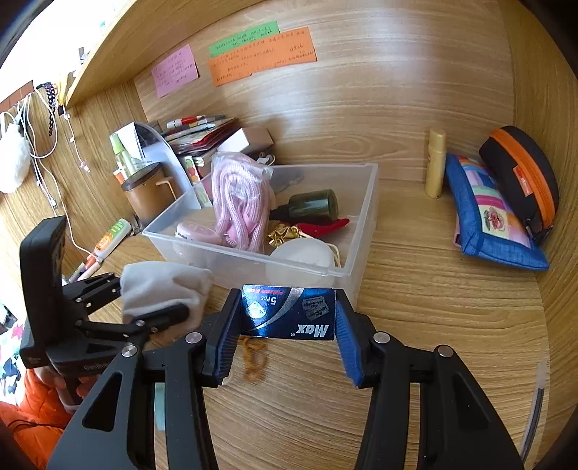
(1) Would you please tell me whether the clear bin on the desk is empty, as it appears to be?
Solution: The clear bin isn't empty; it has several items in it.
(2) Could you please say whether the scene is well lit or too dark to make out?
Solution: The scene is well lit, and the objects are easy to make out.
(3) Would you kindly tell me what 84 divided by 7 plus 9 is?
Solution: It's 21.
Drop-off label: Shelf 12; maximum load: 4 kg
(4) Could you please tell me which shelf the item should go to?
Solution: Shelf 12
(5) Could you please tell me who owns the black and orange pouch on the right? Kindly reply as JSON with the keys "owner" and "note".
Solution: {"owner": null, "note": "The photo can't show who owns the pouch."}
(6) How far is the spot seen at column 289, row 313 from me, looking through this camera? A rough figure will do.
Solution: about 0.11 m
